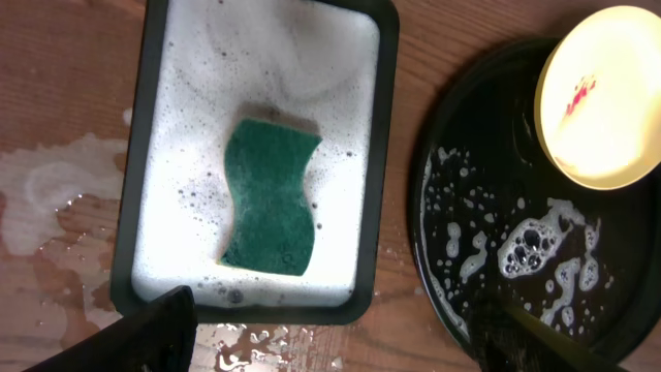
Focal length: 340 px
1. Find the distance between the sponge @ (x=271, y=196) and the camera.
10.0 inches
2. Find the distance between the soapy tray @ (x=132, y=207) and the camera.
9.6 inches
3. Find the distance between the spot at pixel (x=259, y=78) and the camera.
10.8 inches
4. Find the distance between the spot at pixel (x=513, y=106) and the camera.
13.5 inches
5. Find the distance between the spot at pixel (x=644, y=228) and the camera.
15.5 inches
